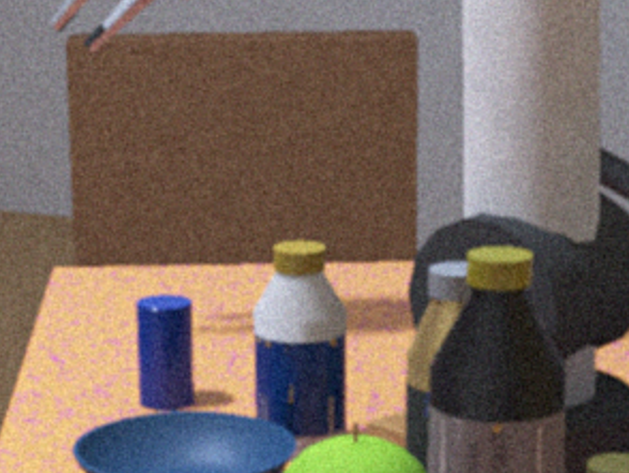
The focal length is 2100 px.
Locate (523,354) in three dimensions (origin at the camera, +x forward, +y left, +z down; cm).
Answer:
(95.1, -9.5, 5.3)

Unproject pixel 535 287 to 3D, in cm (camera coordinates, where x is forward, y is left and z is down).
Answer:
(114.8, -12.1, 2.8)

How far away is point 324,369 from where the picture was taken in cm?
120.2

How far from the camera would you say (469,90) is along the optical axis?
1.179 metres

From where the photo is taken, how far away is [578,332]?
1172mm

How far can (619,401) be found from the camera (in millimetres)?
1206

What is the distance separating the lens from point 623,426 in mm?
1191

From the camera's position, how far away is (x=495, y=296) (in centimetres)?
95.5

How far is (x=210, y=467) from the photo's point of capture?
1.187 m

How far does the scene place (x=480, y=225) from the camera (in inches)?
45.79

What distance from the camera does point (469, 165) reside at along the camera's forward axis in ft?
3.900
